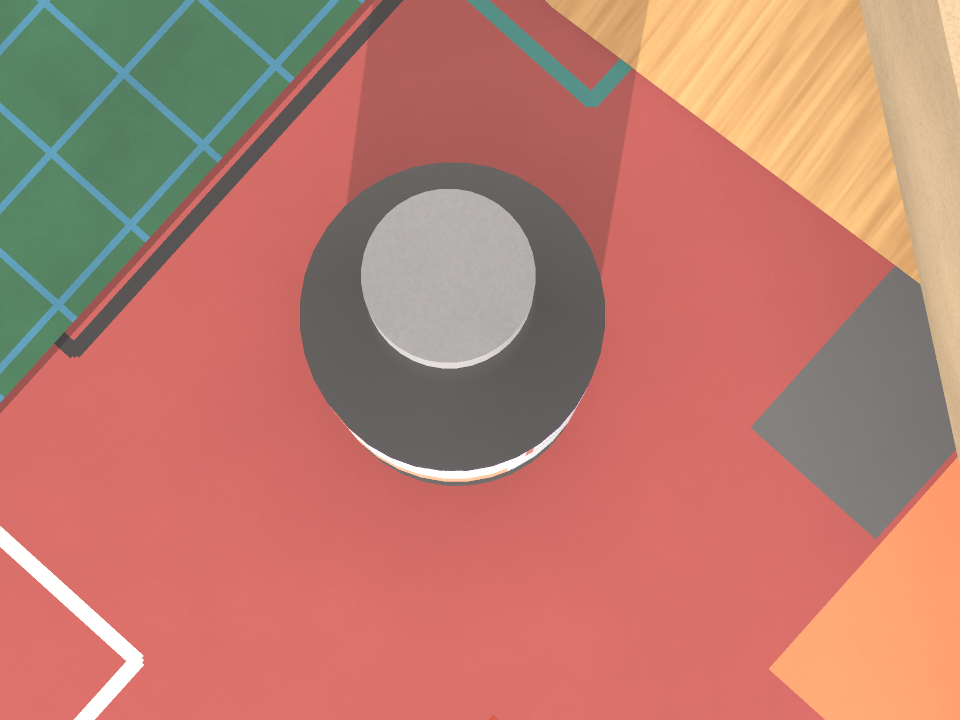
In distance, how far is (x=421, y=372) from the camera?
69.4cm

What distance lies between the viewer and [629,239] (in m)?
0.887

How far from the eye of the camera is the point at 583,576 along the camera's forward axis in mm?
882

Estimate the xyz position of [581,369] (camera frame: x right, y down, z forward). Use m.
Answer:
(0.020, 0.002, 0.740)

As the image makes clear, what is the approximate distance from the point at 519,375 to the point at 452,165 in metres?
0.053

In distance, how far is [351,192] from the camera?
2.912ft

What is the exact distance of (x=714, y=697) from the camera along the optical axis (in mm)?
881

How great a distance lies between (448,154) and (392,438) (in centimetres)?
16.3

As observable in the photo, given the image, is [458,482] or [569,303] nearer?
[569,303]

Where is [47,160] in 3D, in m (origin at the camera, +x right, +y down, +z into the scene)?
(-0.199, -0.092, 1.757)

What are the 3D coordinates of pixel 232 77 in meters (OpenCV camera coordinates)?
(-0.114, -0.130, 1.759)

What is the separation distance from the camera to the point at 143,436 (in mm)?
884

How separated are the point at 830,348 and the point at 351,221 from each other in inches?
7.23

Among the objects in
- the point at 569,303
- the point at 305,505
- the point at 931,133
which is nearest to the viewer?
the point at 569,303

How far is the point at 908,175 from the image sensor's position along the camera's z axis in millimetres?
867

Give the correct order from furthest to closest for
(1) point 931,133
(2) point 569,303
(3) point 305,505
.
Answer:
(3) point 305,505 > (1) point 931,133 > (2) point 569,303

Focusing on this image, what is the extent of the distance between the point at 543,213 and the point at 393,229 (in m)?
0.086

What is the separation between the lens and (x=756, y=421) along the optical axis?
2.901 feet

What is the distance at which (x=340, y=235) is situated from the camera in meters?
0.737

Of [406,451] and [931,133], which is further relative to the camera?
[931,133]

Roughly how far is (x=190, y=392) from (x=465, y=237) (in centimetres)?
24.0

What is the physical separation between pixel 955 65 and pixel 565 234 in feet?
0.299
